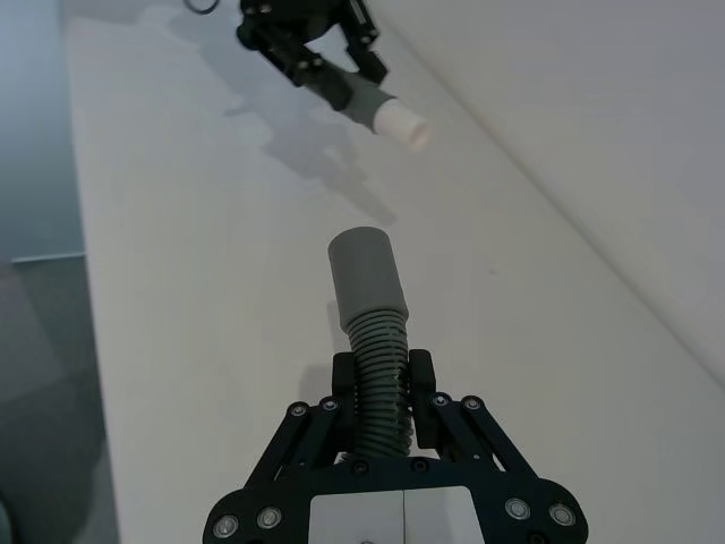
Question: Kindly provide the distance between the spot at (300, 213) and the spot at (431, 283). (in centimeters) No need to be exact.
Answer: About 12 cm

Question: Estimate depth: the spot at (594, 317). (in centimeters) No need to be exact.
Answer: About 40 cm

Question: How far does the camera sit from the spot at (506, 168)? (in centimeters) No need to be exact.
Answer: About 52 cm

Question: What's the camera's distance to the spot at (170, 122)? (in centimeters) No need to be exact.
Answer: About 39 cm

Question: The spot at (74, 57) vs the spot at (43, 330): is the first one nearer the camera?
Answer: Yep

Question: Estimate depth: the spot at (300, 213). (in centimeters) No need to be exact.
Answer: About 37 cm

Question: Tell me how far it is between the spot at (594, 317) and the spot at (170, 122). (in centimeters) No need to be exact.
Answer: About 42 cm

